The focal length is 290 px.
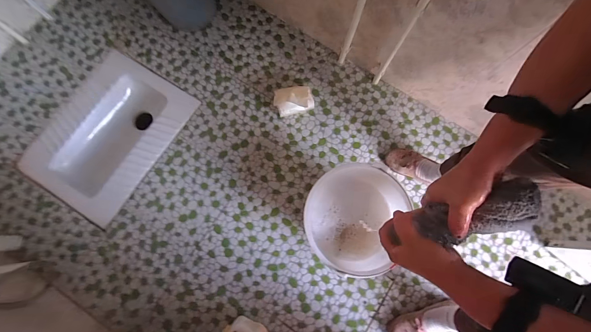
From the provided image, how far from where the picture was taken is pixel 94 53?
108.3cm

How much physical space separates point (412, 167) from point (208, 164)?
70.4 cm

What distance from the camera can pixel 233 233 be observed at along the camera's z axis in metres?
0.97

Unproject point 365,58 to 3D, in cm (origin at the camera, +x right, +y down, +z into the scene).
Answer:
(25.2, -39.1, 104.6)

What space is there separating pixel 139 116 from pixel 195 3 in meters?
0.48

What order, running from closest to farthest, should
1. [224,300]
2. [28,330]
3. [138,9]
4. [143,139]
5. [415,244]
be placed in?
1. [415,244]
2. [28,330]
3. [224,300]
4. [143,139]
5. [138,9]

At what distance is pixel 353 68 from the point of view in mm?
1112

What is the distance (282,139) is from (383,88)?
433 millimetres

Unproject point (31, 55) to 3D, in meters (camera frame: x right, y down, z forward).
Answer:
(-0.978, -0.410, 1.060)

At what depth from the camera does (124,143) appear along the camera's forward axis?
109.4cm

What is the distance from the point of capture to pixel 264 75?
1.10 metres

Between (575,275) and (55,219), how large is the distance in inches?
68.38

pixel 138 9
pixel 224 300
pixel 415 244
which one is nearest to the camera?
pixel 415 244

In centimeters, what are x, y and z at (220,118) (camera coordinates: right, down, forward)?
(-27.6, -17.5, 106.0)

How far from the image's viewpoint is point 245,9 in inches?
45.20

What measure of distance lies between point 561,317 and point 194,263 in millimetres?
897

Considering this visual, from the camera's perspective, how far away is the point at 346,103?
1080 mm

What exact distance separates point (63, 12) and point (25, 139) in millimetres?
507

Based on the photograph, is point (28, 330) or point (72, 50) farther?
point (72, 50)

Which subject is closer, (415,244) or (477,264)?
(415,244)

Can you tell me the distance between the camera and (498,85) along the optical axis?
0.82m

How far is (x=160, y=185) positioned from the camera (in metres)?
1.00

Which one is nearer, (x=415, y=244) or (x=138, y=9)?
(x=415, y=244)
